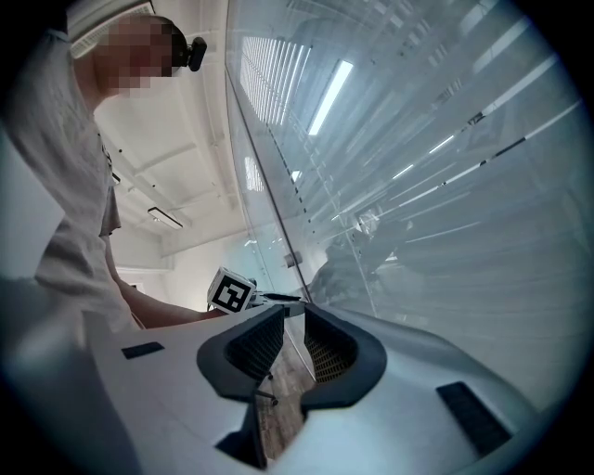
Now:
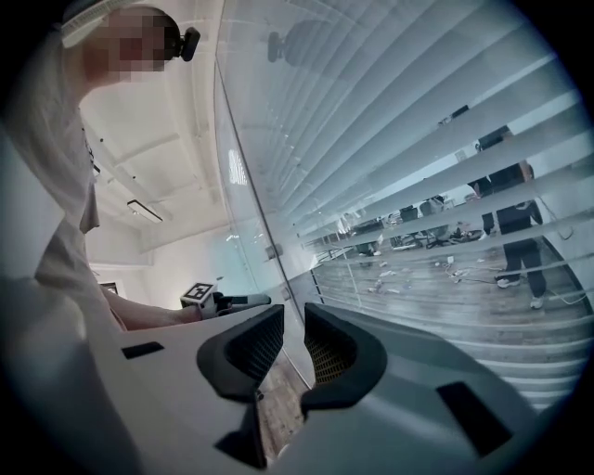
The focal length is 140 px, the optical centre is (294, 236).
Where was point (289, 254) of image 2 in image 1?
[307, 259]
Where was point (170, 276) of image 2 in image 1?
[189, 280]
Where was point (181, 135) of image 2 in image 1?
[198, 145]
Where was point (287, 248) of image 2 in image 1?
[305, 253]
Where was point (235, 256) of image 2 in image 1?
[253, 261]
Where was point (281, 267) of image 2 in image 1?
[300, 273]
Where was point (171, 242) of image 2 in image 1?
[191, 247]
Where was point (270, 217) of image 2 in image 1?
[288, 222]
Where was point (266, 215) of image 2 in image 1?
[284, 220]
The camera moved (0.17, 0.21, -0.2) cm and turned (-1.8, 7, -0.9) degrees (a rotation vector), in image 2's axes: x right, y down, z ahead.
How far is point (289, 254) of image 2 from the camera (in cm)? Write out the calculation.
Match in image 1: (307, 259)
Lens distortion: small
Without the rotation = (307, 259) rotated by (1.8, -7, 0.9) degrees = (290, 254)
Shift in x = 290 - 289 = 1 px, too small to triangulate
Depth by eye ≈ 32.5 cm
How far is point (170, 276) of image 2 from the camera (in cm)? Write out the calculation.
Match in image 1: (189, 280)
Lens distortion: too large to triangulate
Depth by eye ≈ 335.6 cm
